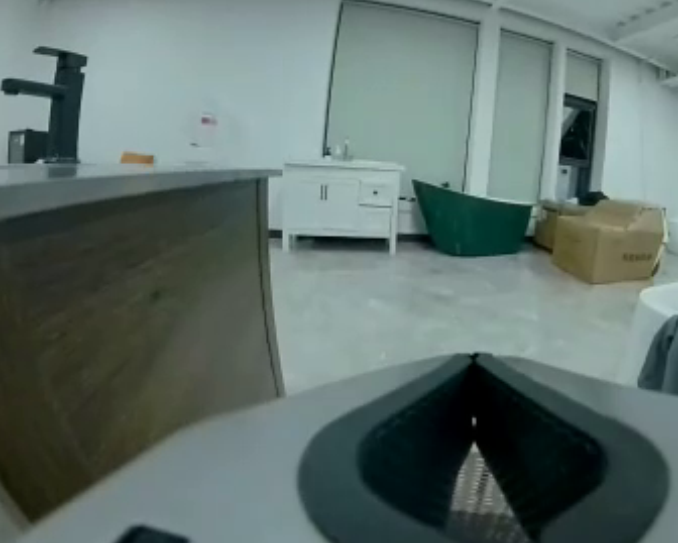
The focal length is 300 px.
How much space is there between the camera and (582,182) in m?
3.04

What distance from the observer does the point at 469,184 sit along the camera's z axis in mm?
2999

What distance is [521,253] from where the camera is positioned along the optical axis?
2.67 m

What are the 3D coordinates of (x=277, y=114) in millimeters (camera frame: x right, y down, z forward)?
(-697, -1513, 2948)

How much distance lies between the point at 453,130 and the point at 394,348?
259.0cm

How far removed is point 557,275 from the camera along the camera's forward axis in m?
2.01

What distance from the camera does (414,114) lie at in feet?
9.46

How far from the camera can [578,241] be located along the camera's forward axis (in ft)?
6.18

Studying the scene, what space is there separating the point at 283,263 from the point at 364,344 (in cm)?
129.5

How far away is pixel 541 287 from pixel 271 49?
3.34 metres

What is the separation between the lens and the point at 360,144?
9.963 feet

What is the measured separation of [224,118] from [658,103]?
18.423 feet

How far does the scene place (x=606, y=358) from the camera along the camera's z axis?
3.306ft

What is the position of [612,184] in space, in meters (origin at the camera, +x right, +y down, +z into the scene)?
(3.420, -1.025, 2.722)

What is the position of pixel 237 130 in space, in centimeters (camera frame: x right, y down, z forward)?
(-109.7, -134.6, 302.6)

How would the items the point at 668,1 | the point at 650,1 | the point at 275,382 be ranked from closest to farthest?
the point at 275,382 → the point at 668,1 → the point at 650,1

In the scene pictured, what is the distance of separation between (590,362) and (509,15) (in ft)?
11.87

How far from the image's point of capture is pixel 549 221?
8.249 ft

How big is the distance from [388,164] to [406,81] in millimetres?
1067

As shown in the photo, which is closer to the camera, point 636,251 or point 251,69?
point 636,251

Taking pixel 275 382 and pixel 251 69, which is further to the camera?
pixel 251 69

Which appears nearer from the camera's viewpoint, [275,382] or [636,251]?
[275,382]

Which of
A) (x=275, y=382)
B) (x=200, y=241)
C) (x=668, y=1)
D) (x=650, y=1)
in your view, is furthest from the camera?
(x=650, y=1)
